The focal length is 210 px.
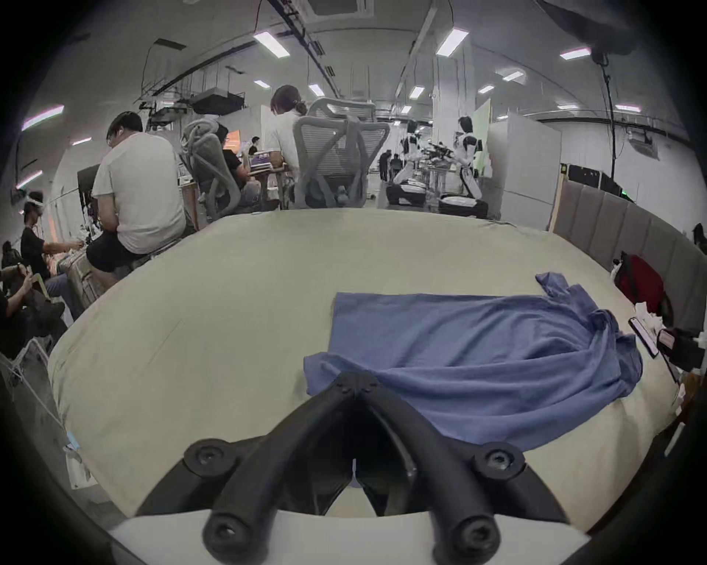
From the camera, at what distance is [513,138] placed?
1.855m

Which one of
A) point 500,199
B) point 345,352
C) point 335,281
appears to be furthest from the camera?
point 500,199

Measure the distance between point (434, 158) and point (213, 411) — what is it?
3.540 m

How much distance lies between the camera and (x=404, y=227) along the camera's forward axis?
28.36 inches

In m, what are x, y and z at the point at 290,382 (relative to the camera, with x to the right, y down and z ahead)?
(-0.073, 0.115, 0.217)

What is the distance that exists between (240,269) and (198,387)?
0.322 m

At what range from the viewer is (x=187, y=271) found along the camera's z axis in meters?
0.465

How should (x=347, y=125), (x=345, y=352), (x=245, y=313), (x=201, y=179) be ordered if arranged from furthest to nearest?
1. (x=201, y=179)
2. (x=347, y=125)
3. (x=245, y=313)
4. (x=345, y=352)

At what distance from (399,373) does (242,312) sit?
0.271 m

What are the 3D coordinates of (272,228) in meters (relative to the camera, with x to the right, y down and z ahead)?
(-0.306, -0.203, 0.733)

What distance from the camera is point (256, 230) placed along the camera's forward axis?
0.727 metres

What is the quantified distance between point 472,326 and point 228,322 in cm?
38.7

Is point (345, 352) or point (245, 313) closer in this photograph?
point (345, 352)

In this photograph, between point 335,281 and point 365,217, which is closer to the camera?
point 335,281

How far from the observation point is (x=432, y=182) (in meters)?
3.527

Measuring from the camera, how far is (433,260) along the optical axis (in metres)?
0.483

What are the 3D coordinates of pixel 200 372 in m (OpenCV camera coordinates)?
(-0.204, 0.120, 0.214)

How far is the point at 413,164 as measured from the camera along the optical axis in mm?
3121

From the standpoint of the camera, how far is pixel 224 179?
3.517ft

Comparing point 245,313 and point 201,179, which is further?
point 201,179

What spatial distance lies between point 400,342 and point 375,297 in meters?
0.105

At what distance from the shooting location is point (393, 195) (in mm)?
3338

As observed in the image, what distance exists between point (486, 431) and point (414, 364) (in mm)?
115
